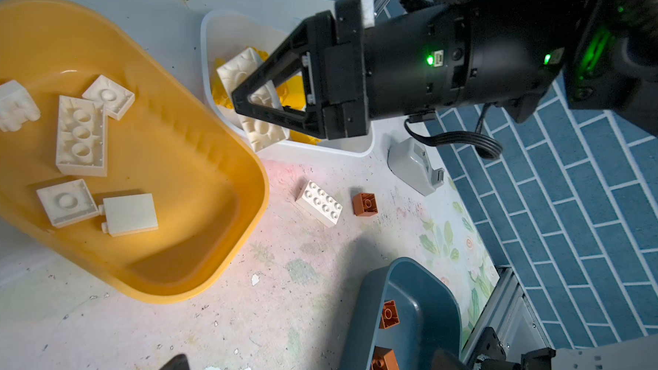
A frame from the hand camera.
**Question:** In the end effector's frame, where vertically is the yellow tub located at (43, 42) compared with the gripper's line of pointing? Use centimeters.
**Answer:** Jog 11.8 centimetres up.

**Question:** Do we move right or left to line up with the yellow tub located at (43, 42)?
**Answer:** Left, as far as I can tell.

**Question:** Estimate the left/right move needed to align the gripper with the small white brick located at (313, 200). Use centimeters.
**Answer:** It's 0.7 centimetres to the right.

**Question:** Along the gripper's pointing direction, would the small white brick located at (313, 200) lie beyond a 17 centimetres advance? Write 1 for yes and 0 for no.
**Answer:** 1

**Question:** Forward distance along the approach axis, fingertips to the yellow tub located at (43, 42)? Use centimeters.
**Answer:** 19.5 centimetres or so.

